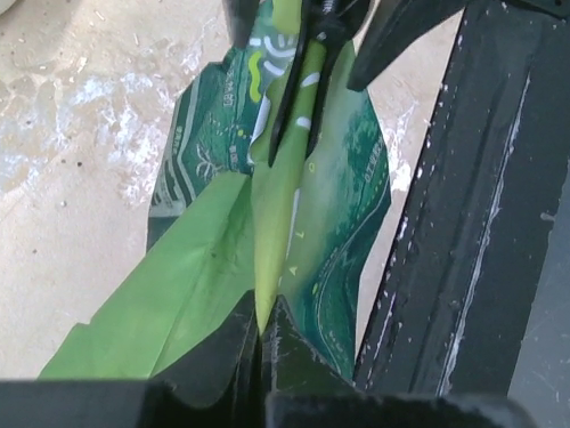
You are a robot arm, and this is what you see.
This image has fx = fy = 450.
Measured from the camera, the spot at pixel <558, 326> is 12.5 inches away.
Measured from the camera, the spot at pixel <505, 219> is 12.9 inches away.
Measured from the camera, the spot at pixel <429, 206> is 12.9 inches away.
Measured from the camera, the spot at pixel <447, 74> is 13.7 inches away.
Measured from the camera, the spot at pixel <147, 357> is 5.7 inches away.
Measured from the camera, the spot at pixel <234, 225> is 6.6 inches away.
